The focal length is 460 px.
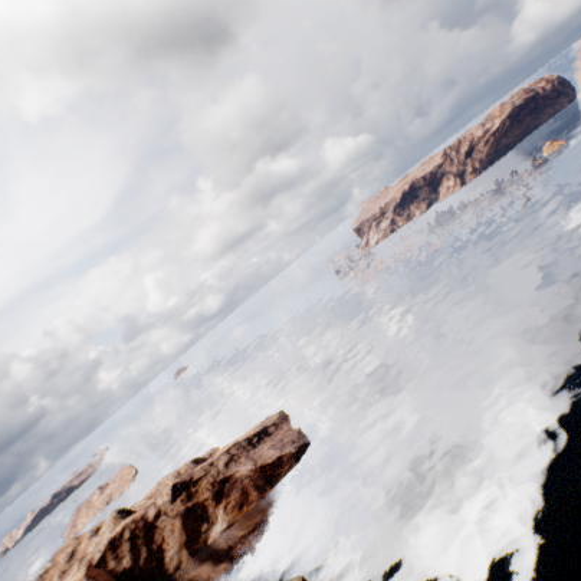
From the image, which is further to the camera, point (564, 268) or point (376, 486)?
point (564, 268)

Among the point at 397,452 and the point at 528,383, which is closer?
the point at 528,383

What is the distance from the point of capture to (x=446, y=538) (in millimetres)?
36949

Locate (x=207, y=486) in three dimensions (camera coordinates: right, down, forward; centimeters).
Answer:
(-1268, 3103, 7115)

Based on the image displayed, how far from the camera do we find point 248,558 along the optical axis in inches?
2246

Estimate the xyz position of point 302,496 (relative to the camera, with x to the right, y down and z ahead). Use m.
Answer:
(1.79, 28.32, 60.48)

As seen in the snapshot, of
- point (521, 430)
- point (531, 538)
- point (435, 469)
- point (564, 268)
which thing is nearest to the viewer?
point (531, 538)

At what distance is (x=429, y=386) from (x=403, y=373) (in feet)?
31.4

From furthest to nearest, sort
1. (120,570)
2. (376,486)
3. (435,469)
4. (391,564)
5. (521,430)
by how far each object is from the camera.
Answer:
1. (120,570)
2. (376,486)
3. (435,469)
4. (521,430)
5. (391,564)

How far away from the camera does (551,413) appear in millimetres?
40538

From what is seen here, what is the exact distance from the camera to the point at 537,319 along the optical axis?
56.3 meters

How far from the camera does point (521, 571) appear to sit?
97.3 feet

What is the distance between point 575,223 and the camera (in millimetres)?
72773

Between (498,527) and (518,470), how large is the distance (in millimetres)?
5711

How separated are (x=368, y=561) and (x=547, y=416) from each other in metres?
21.9

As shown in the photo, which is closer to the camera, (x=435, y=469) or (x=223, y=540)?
(x=435, y=469)

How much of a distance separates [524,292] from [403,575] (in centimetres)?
4479

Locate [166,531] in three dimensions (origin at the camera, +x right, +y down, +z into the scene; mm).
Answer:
(-18911, 37435, 70168)

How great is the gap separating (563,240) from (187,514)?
73.0 metres

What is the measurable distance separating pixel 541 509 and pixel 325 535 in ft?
82.7

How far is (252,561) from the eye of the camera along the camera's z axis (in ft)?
183

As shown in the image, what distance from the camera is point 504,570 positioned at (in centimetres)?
3069

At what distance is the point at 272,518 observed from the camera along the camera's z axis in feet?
201
